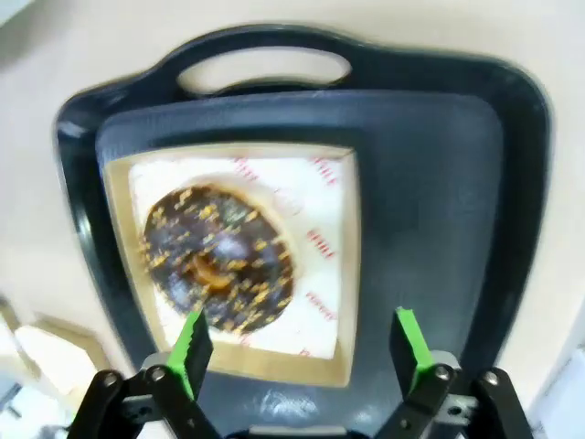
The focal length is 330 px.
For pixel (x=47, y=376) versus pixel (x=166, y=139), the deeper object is pixel (x=47, y=376).
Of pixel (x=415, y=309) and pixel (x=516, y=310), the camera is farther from pixel (x=415, y=309).
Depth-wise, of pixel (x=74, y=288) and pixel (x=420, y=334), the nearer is pixel (x=420, y=334).
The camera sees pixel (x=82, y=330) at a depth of 30 centimeters.
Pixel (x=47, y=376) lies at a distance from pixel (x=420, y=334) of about 46 centimeters.
